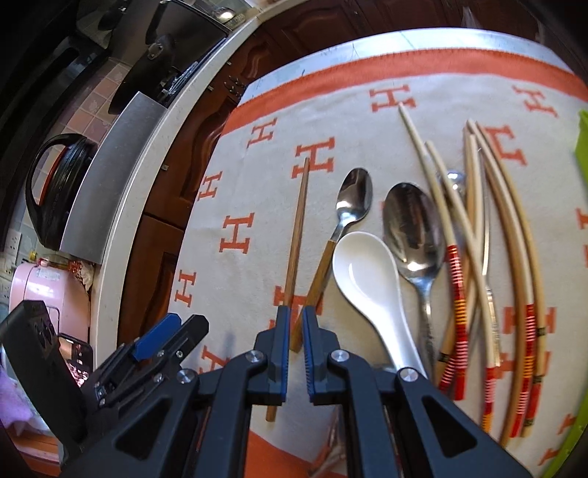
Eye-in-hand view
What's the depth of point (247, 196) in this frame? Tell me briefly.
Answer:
Along the camera's viewing axis, point (247, 196) is 24.5 centimeters out.
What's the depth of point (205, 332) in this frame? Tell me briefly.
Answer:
Along the camera's viewing axis, point (205, 332) is 15.0 centimeters out.
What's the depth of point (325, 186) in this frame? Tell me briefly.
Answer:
Along the camera's viewing axis, point (325, 186) is 18.9 centimeters out.
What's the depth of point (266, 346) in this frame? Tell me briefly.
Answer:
Along the camera's viewing axis, point (266, 346) is 9.1 centimeters out.
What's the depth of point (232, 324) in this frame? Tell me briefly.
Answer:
Along the camera's viewing axis, point (232, 324) is 20.4 centimeters out.
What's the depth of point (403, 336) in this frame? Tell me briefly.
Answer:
Along the camera's viewing axis, point (403, 336) is 11.2 centimeters out.
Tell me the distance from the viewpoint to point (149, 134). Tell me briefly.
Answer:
Point (149, 134) appears at a camera distance of 34.2 centimeters.
